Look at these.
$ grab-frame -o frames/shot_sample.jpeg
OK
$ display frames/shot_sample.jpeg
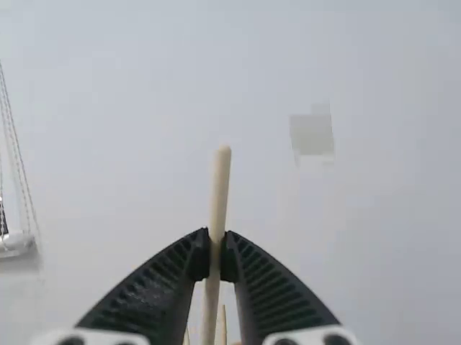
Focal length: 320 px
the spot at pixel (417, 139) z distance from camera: 428 millimetres
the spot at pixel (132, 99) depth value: 535 millimetres
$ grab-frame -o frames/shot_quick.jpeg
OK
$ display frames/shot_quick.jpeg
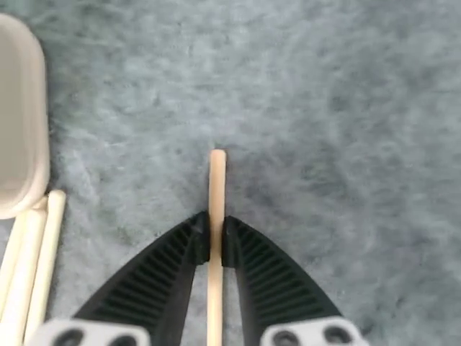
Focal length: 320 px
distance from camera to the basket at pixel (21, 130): 107 millimetres
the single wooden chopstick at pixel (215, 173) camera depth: 120 millimetres
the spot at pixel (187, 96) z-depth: 120 millimetres
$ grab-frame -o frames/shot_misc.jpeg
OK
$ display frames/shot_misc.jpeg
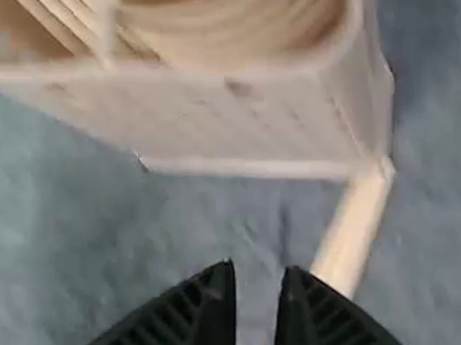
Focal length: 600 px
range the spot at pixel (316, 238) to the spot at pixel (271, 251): 26 millimetres
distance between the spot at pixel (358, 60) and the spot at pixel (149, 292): 199 millimetres
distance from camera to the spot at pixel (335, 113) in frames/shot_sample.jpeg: 448 millimetres
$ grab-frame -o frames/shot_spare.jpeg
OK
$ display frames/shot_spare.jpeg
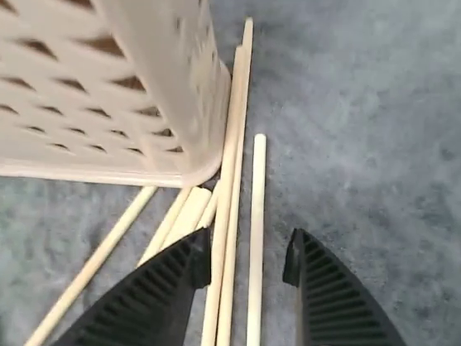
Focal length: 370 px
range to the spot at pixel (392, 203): 169 millimetres
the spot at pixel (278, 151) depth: 183 millimetres
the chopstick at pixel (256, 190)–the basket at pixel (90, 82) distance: 94 millimetres
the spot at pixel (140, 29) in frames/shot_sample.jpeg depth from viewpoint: 511 millimetres
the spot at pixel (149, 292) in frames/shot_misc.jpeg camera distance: 351 millimetres
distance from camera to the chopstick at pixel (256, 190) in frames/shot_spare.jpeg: 176 millimetres
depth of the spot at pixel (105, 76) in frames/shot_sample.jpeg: 541 millimetres
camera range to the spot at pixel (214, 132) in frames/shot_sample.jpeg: 506 millimetres
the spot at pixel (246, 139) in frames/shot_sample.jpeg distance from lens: 493 millimetres
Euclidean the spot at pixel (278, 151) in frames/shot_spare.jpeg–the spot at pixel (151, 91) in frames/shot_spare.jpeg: 90 millimetres
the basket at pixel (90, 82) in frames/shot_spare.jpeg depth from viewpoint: 104 millimetres
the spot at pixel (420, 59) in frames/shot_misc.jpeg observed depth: 326 millimetres
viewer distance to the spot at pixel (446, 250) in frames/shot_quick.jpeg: 118 millimetres
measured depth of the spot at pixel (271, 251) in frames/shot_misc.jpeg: 332 millimetres
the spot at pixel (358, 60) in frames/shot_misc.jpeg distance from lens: 212 millimetres
